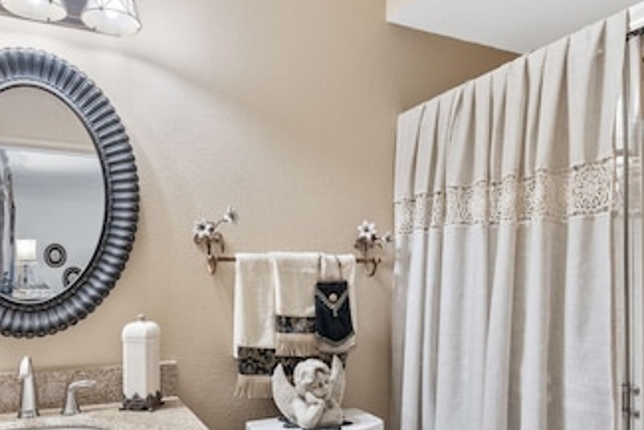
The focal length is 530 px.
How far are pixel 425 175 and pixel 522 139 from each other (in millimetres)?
418

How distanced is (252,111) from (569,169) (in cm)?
100

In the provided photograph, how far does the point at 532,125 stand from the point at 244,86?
3.00 ft

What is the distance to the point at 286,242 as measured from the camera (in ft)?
6.03

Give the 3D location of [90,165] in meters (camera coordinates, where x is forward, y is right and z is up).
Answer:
(1.55, -0.69, 0.14)

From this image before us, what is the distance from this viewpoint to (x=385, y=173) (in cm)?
206

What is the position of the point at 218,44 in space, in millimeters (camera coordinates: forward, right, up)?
(1798, -348, 557)

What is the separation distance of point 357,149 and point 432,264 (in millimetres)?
532

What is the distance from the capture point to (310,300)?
1.74 m

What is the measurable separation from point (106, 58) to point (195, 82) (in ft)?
0.91

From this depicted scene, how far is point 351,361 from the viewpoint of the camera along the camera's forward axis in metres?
1.92

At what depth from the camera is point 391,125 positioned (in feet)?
6.87

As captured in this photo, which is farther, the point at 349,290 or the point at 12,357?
the point at 349,290

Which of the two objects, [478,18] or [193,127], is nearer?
[193,127]

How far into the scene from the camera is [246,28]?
1855 millimetres

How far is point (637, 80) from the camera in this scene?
126cm

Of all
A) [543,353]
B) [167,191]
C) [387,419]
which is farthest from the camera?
[387,419]

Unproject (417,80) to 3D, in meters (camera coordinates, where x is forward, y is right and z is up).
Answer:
(2.17, 0.37, 0.52)

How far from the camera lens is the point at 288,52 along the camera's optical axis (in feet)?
6.32

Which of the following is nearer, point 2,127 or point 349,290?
point 2,127

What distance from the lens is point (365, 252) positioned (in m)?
1.99

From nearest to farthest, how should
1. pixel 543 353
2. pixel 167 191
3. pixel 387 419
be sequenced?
pixel 543 353, pixel 167 191, pixel 387 419

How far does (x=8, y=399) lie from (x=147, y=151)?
0.82m
